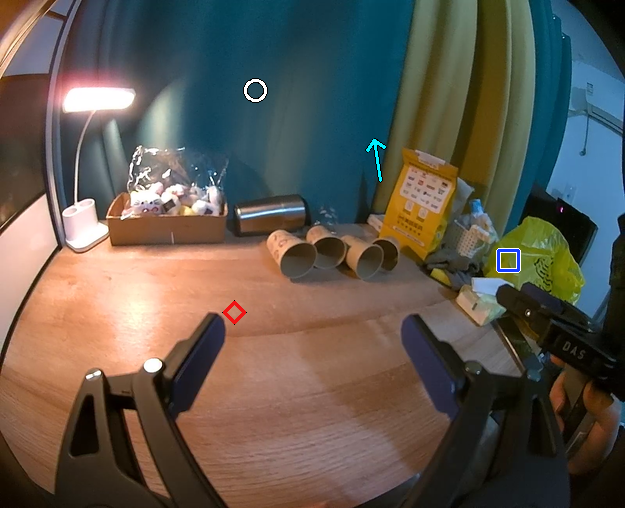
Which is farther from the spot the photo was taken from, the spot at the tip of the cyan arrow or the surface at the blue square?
spot at the tip of the cyan arrow
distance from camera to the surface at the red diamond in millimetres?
332
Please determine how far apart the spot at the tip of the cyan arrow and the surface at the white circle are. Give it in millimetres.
342
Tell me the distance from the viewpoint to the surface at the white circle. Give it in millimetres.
422
